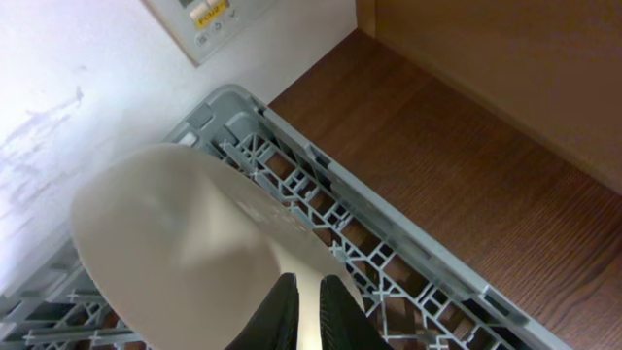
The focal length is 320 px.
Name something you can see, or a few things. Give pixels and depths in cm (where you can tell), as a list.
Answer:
- switch panel (210, 15): 30.0 cm
- cream plate (175, 243)

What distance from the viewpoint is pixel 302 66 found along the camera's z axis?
45.8 centimetres

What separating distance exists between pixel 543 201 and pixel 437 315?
0.551 feet

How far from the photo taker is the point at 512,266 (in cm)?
31.5

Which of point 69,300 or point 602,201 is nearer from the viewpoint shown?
point 602,201

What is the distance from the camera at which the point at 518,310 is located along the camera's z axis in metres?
0.219

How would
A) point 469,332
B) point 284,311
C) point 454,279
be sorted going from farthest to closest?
point 469,332
point 454,279
point 284,311

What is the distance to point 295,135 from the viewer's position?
314 mm

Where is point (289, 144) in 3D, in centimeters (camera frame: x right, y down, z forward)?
(-2.1, -3.2, 34.2)

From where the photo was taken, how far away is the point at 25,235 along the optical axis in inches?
13.64

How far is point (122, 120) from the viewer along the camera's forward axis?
13.10 inches

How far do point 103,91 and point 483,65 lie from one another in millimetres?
401

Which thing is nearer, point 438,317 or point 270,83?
point 438,317

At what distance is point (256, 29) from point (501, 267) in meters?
0.372

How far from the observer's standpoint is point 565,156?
0.342 m

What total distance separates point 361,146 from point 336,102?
0.251 ft

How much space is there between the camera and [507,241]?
325 millimetres

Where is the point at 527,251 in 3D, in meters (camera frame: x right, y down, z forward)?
(0.223, 0.079, 0.318)
